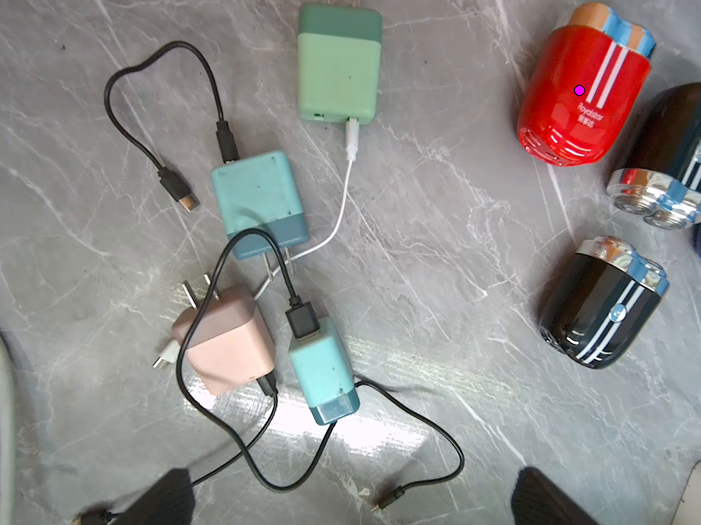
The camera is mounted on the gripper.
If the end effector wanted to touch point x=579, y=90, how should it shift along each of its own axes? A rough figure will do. 115 mm to the right / 90 mm up / 143 mm forward
